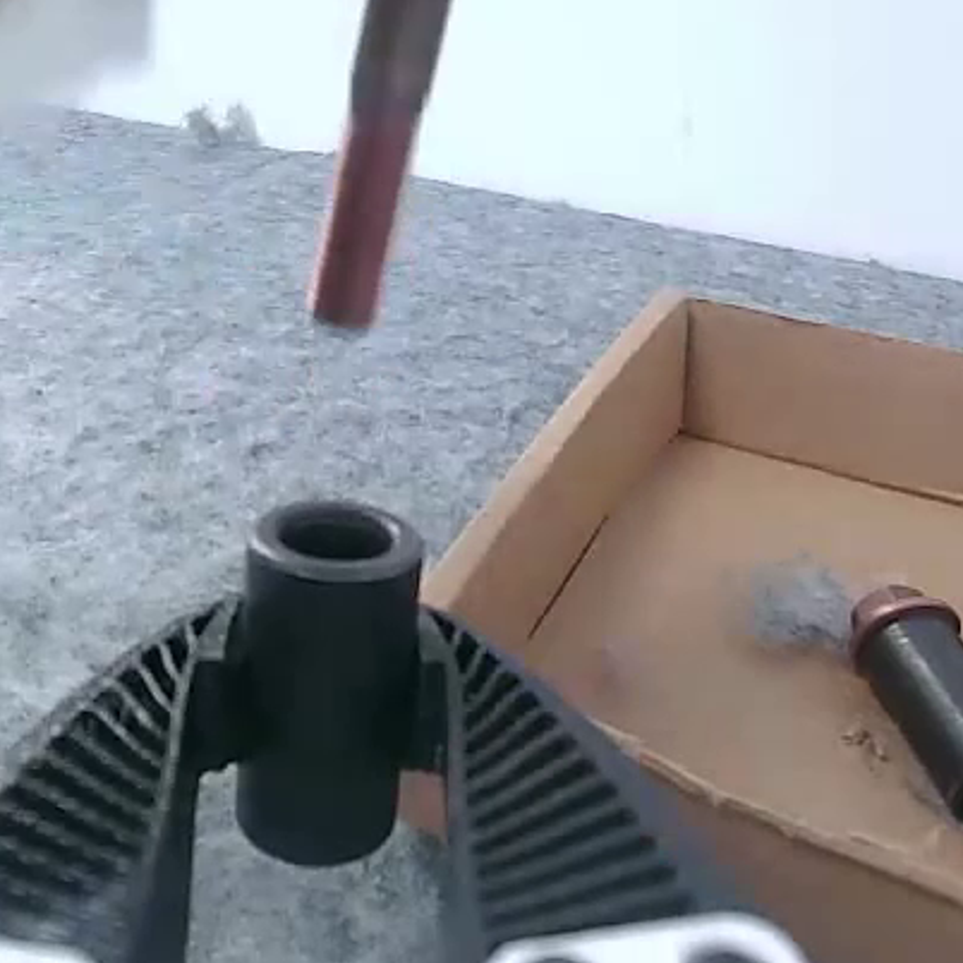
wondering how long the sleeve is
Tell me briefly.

38 millimetres, roughly.

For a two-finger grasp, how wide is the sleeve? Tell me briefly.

Looks like 19 millimetres.

